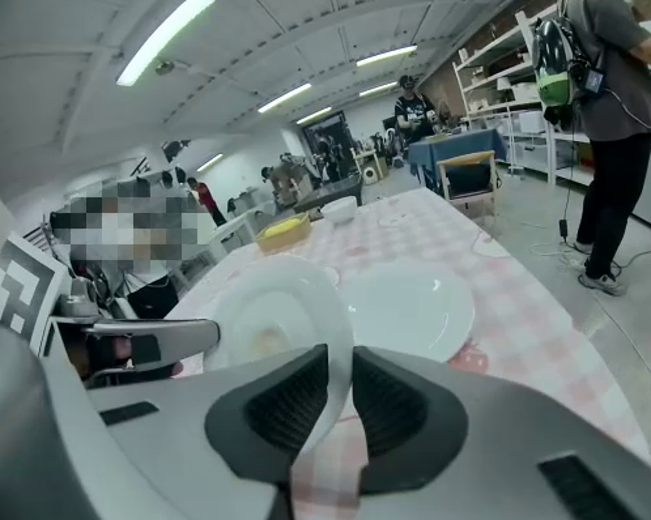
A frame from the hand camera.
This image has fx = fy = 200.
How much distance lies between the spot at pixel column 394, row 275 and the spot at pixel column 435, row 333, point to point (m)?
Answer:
0.104 metres
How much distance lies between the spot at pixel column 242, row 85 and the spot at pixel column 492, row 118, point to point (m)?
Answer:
4.295 metres
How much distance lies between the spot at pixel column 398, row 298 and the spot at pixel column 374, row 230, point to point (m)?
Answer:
0.216 metres
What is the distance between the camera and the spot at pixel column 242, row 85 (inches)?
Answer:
107.1 inches
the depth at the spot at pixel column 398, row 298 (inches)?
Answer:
8.5 inches
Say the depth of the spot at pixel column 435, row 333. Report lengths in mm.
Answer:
158 millimetres
